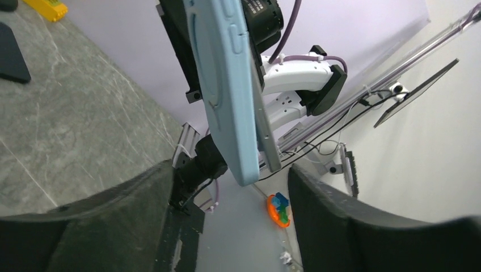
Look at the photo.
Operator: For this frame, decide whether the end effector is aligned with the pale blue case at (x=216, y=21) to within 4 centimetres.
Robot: No
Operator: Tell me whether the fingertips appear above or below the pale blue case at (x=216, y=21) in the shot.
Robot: Below
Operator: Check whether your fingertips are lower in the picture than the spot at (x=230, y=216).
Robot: No
